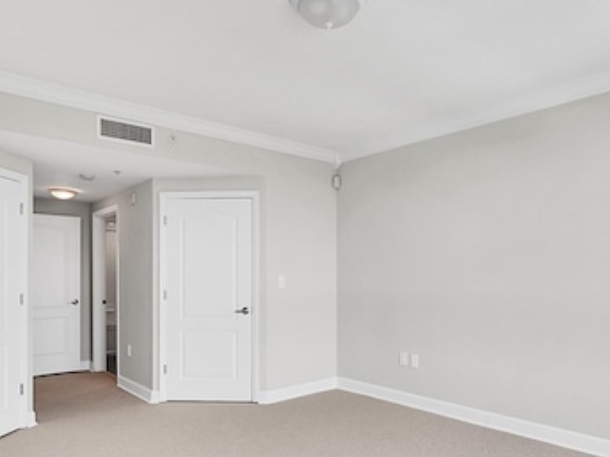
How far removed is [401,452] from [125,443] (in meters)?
2.07

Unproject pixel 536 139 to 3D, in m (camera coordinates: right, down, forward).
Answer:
(1.81, -0.68, 3.84)

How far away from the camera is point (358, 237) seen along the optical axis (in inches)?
210

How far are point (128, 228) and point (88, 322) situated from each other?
1988 millimetres

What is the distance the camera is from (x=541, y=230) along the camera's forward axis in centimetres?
376

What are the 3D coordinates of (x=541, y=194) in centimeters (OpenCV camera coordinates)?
(184, -25, 378)

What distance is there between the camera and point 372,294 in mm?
5125

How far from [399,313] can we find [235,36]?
2.97m

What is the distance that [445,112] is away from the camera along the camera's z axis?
427 cm

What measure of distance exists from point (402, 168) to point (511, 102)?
4.12ft

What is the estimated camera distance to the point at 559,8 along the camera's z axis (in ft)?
8.63

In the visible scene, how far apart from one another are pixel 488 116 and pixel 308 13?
2145 millimetres

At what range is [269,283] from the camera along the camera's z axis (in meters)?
5.04

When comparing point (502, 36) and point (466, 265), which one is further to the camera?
point (466, 265)

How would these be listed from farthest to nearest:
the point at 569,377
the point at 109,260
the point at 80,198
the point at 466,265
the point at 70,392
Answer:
the point at 109,260 → the point at 80,198 → the point at 70,392 → the point at 466,265 → the point at 569,377

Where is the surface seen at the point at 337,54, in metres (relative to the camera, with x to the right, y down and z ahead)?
(0.21, -1.08, 3.23)

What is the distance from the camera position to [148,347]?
519 centimetres

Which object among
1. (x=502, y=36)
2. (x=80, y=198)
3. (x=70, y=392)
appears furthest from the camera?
(x=80, y=198)

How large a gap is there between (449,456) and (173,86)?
3.31 m

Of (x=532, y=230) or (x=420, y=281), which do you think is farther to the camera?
(x=420, y=281)

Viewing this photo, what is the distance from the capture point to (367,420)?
4.21 metres

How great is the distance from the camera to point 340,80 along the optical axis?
11.9 feet

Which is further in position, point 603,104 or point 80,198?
point 80,198
